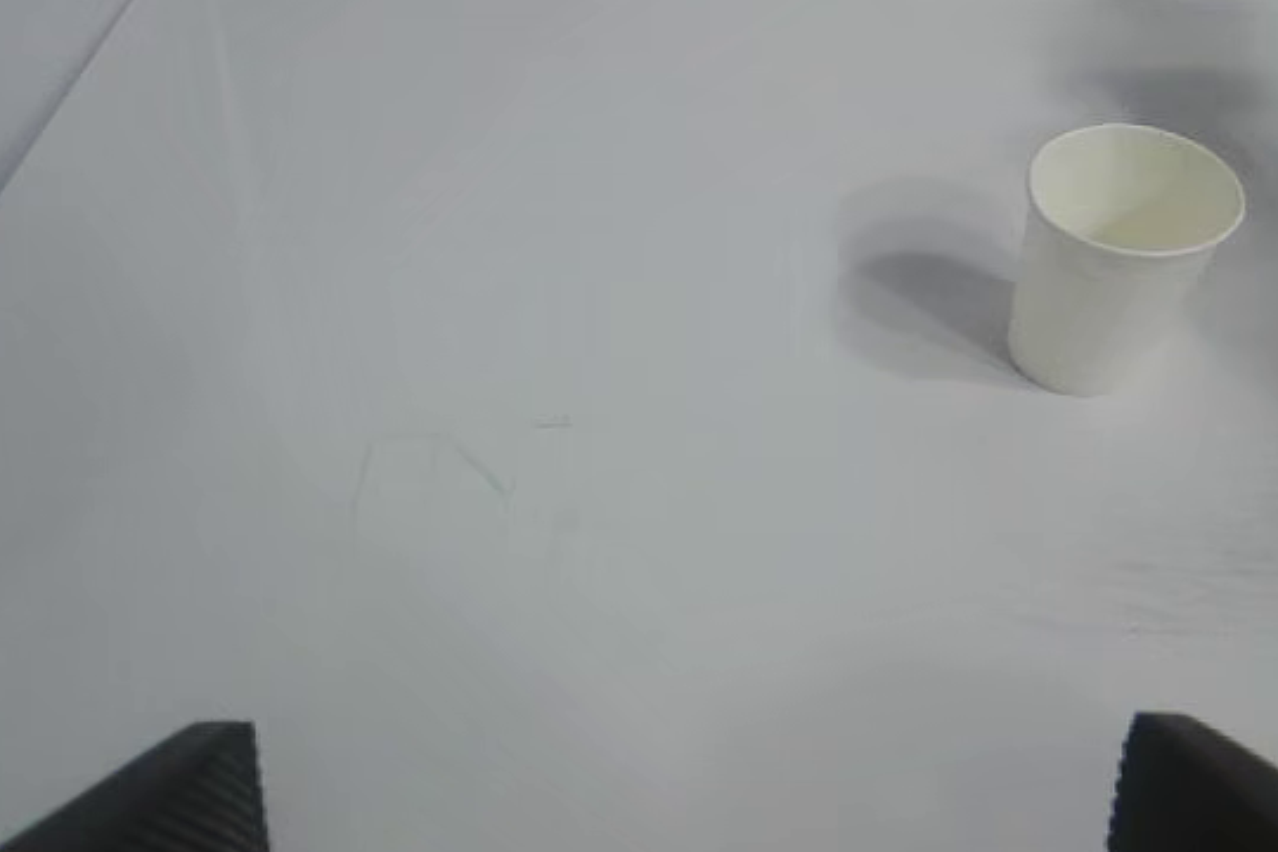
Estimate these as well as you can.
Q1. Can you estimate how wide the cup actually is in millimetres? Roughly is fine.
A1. about 69 millimeters

